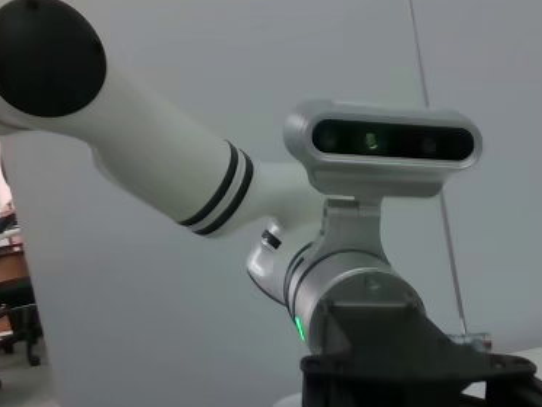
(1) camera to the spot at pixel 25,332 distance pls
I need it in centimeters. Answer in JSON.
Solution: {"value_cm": 314.6}
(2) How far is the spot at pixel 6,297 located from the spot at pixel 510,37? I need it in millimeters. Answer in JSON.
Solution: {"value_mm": 2458}
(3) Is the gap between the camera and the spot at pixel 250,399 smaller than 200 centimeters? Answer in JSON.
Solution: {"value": true}
